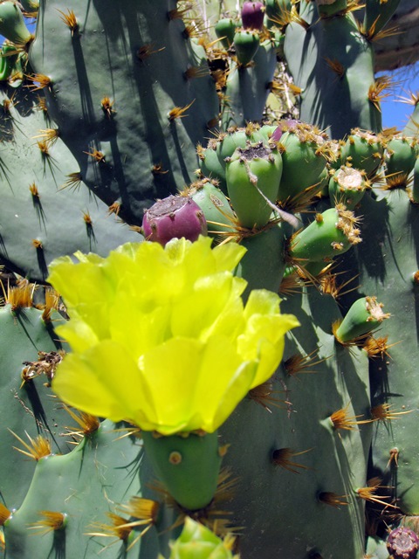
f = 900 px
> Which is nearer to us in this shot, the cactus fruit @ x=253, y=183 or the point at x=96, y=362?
The point at x=96, y=362
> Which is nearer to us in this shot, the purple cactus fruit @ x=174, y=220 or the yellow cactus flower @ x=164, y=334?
The yellow cactus flower
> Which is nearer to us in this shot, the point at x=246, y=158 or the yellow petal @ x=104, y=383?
The yellow petal @ x=104, y=383
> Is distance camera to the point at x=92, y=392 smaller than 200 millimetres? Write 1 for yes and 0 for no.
0
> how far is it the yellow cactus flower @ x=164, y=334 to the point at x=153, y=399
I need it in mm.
30 millimetres
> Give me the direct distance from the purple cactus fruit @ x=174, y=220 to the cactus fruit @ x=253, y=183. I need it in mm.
44 millimetres
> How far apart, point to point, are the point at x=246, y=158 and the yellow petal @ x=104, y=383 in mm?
164 millimetres
